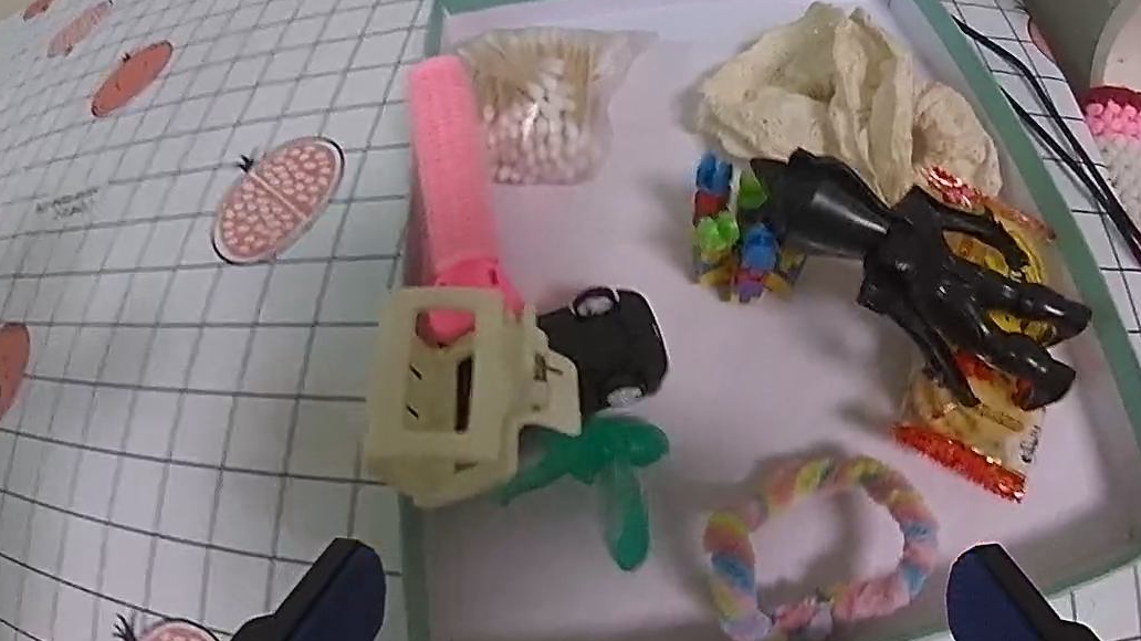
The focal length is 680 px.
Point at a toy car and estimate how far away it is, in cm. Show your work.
Pixel: (607, 332)
Edges: (582, 292), (635, 401)
Size in pixels = sqrt((635 - 582)**2 + (401 - 292)**2) = 121 px
Actual size ~ 3.6 cm
Depth = focal length * actual size / size in pixels = 680 * 3.6 / 121 = 20.2 cm
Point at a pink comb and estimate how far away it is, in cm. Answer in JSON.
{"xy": [460, 238], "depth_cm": 20.4}
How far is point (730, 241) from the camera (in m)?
0.196
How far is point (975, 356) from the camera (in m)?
0.179
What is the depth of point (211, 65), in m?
0.315
